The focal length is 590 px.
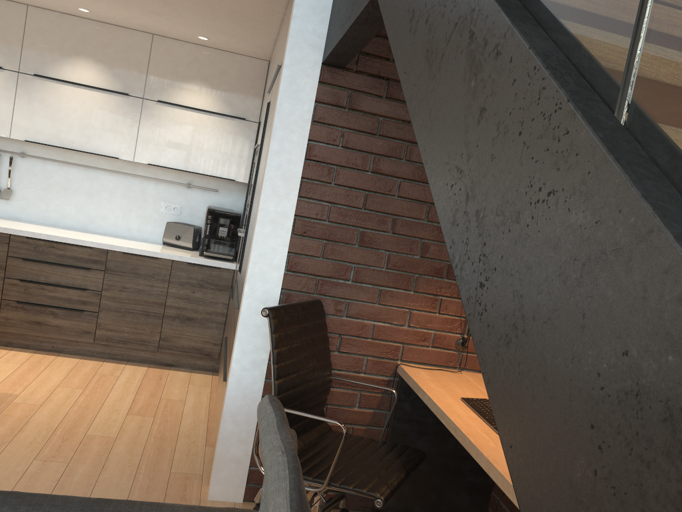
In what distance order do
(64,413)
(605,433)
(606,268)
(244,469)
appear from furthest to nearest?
1. (64,413)
2. (244,469)
3. (606,268)
4. (605,433)

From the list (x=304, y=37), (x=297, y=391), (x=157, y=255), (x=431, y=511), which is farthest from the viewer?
(x=157, y=255)

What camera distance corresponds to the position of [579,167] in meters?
0.52

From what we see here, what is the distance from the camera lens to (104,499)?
1.37 m

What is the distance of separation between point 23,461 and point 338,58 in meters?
2.29

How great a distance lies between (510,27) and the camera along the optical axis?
2.31 ft

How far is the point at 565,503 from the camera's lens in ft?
1.51

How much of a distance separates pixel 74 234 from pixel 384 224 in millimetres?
2736

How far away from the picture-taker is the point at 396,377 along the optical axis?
279 centimetres

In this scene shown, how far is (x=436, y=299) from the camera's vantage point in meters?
2.77

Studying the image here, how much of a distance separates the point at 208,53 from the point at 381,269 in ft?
8.56

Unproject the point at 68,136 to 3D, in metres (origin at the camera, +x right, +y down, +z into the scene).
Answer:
(-1.99, -0.87, 4.31)

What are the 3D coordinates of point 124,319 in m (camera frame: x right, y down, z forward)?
(-1.57, 0.46, 4.28)

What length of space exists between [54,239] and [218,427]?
2.14 m

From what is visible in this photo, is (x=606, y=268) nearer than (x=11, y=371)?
Yes

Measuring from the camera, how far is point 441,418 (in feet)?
7.15

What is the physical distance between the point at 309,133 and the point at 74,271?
2459 millimetres

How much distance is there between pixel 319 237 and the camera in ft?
8.65

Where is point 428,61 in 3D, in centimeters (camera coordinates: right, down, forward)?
(15, -33, 101)

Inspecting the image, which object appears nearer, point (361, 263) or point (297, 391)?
point (297, 391)

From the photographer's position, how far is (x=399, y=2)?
130 centimetres

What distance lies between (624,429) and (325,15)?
242cm

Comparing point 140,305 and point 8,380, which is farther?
point 140,305
